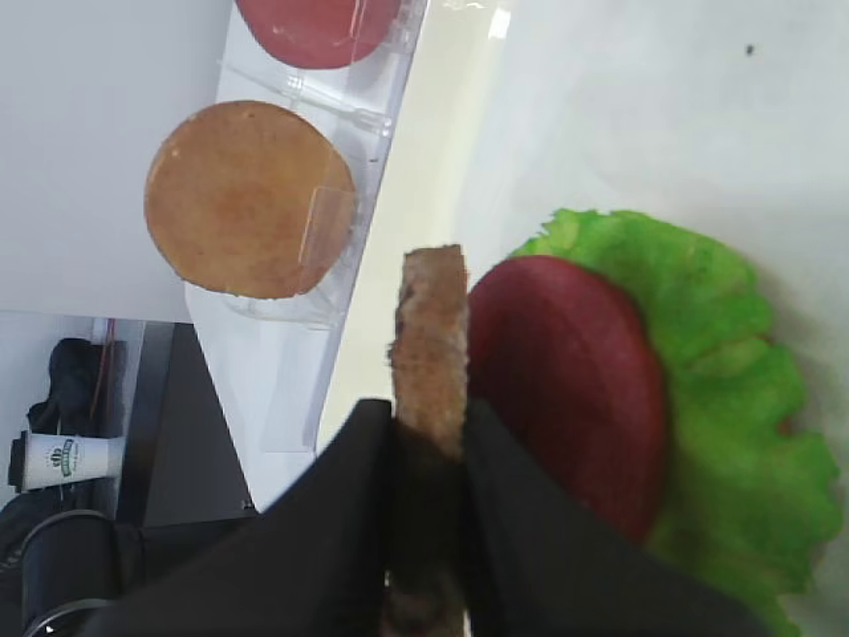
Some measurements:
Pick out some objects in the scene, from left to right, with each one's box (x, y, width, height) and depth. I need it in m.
- white paper cup: [8, 431, 117, 61]; 0.971 m
- brown round patty: [145, 101, 211, 198]; 0.301 m
- clear plastic holder: [218, 0, 209, 453]; 0.339 m
- red round slice: [236, 0, 163, 69]; 0.288 m
- dark red round slice: [468, 256, 198, 285]; 0.147 m
- green lettuce leaf: [515, 210, 327, 427]; 0.118 m

